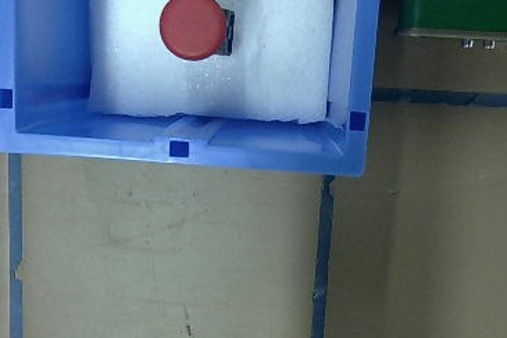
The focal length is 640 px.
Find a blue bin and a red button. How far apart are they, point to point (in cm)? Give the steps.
Blue bin: pixel (42, 32), depth ≈ 37.3 cm
Red button: pixel (193, 21), depth ≈ 36.3 cm
Gap across the image ≈ 8.9 cm
Depth gap = 37.3 - 36.3 = 1.0 cm
Total distance = √(gap across the image² + depth gap²) = √(8.9² + 1.0²) = 9.0 cm
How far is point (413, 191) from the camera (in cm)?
49.1
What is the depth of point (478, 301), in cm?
50.6
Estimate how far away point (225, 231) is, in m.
0.499
